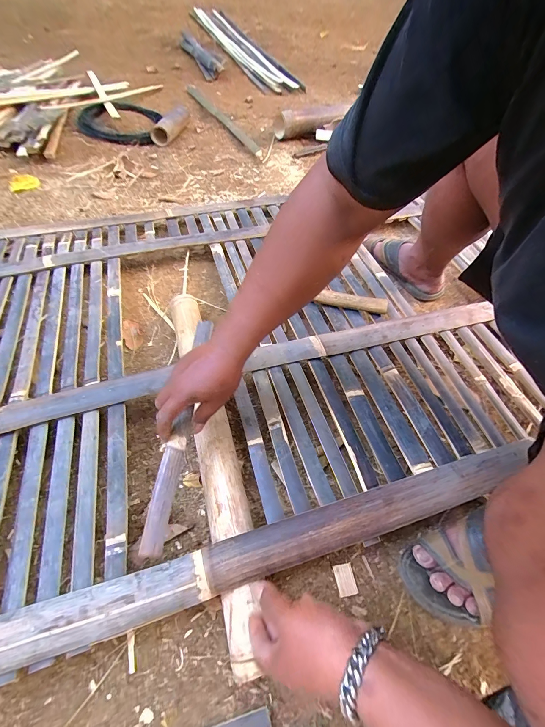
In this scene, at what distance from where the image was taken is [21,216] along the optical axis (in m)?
0.853

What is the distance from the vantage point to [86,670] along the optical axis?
1.199 feet

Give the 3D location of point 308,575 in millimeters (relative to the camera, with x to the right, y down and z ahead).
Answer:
(50, 296, 427)

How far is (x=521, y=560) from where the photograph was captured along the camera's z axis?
0.568ft

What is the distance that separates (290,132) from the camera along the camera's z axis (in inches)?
46.24

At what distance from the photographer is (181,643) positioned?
383 mm

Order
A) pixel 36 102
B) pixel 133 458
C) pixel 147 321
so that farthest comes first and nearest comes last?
1. pixel 36 102
2. pixel 147 321
3. pixel 133 458

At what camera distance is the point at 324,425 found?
0.486 m

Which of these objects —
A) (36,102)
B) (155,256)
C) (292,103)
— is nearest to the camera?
(155,256)

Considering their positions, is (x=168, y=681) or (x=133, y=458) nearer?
(x=168, y=681)

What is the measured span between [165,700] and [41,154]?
1.355 metres

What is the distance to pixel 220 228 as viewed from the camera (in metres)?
0.813

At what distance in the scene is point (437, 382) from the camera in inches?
21.79

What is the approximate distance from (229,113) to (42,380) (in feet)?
4.849

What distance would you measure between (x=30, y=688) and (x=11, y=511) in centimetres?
21.9

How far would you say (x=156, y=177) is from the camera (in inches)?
39.84

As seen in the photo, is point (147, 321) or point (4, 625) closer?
point (4, 625)

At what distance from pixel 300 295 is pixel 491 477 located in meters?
0.389

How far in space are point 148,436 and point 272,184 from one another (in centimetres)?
89.8

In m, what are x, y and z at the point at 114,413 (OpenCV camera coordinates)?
(-0.251, 0.079, 0.484)

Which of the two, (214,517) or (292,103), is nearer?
(214,517)

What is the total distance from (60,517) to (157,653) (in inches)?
8.18

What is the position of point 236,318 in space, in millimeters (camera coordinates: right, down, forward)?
(-43, -54, 368)
